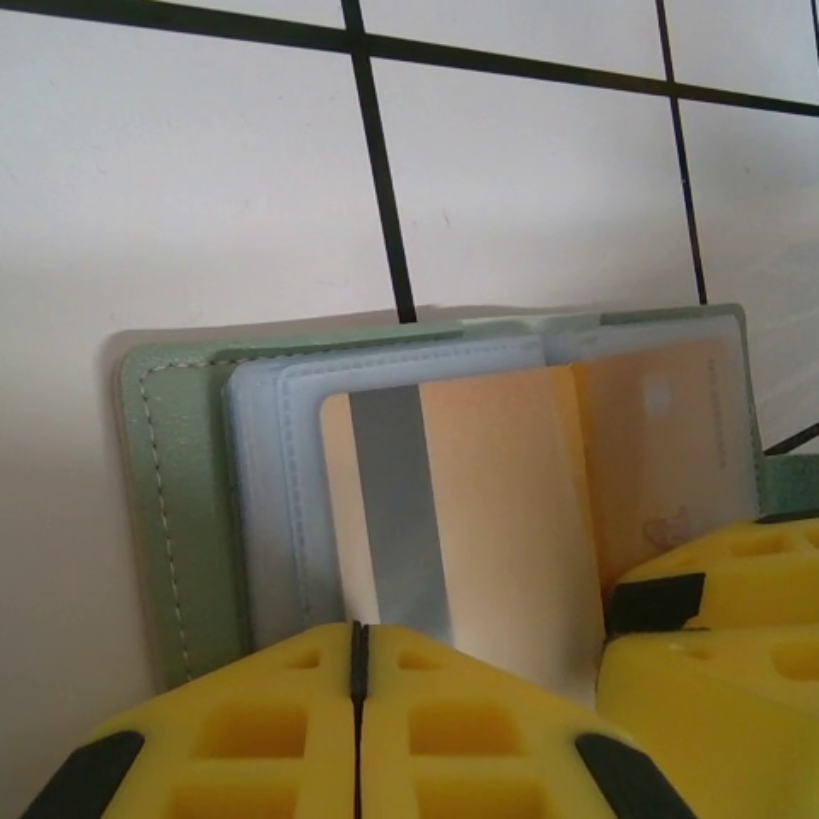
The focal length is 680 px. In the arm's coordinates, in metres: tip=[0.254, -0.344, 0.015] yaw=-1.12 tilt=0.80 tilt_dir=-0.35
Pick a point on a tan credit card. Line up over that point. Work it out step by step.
Tan credit card: at (456, 476)
Spot straight below the gripper: (317, 643)
Gap right in the picture: about 0.021 m
Gap up in the picture: about 0.025 m
Picture right, in the arm's axes = (cos(yaw), sin(yaw)) = (cos(-1.12), sin(-1.12)) = (0.436, -0.900)
Picture up, in the arm's axes = (-sin(yaw), cos(yaw)) = (0.900, 0.436)
Move = gap right * picture right + gap up * picture up = 0.021 * (0.436, -0.900) + 0.025 * (0.900, 0.436) = (0.032, -0.008) m
Goal = tip + move = (0.254, -0.344) + (0.032, -0.008) = (0.286, -0.352) m
Length of the move = sqrt(0.032^2 + (-0.008)^2) = 0.033 m
Lined up to begin with (within 0.02 m)? 0.033 >= 0.02, so no
